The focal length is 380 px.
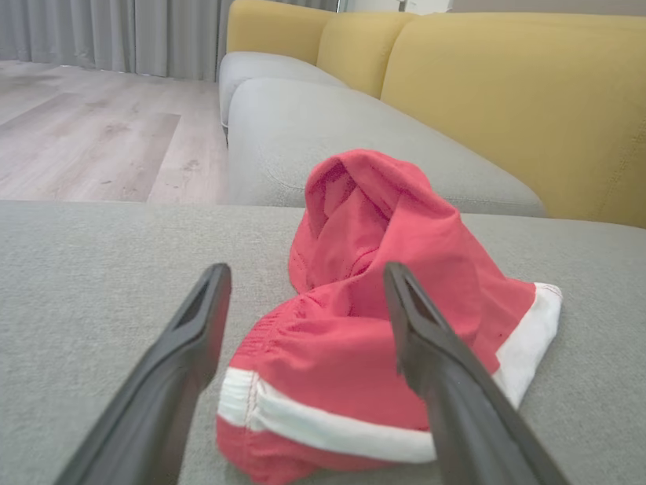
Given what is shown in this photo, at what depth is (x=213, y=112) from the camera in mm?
2323

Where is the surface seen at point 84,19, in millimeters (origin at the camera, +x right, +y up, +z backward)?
(-1870, 1754, -2865)

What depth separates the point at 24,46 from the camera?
2.844m

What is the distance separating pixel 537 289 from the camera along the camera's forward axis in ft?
0.965

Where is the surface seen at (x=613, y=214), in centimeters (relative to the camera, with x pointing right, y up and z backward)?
(53.3, 5.1, -71.7)

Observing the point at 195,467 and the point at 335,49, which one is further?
the point at 335,49

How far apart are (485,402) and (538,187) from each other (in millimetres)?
871

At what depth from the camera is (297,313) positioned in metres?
0.186

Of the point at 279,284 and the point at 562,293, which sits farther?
the point at 562,293

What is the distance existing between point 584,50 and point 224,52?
311.5 cm

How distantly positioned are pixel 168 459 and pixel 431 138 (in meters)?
0.932

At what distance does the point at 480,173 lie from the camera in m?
0.752

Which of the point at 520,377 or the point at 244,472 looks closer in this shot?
the point at 244,472

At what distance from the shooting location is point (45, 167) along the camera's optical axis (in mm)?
1262

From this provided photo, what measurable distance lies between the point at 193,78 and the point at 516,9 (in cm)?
272.0

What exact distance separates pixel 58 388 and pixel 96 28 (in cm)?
364.3

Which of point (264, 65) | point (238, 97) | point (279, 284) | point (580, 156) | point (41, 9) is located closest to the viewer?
point (279, 284)

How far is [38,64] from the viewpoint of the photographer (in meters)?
2.839

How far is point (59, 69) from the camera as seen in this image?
2.765 meters

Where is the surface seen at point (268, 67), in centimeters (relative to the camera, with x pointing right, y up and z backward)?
(-24.8, 79.6, -173.9)

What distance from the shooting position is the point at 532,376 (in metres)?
0.229

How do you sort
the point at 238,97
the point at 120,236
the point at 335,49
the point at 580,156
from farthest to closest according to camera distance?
the point at 335,49
the point at 238,97
the point at 580,156
the point at 120,236

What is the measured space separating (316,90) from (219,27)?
2422 mm
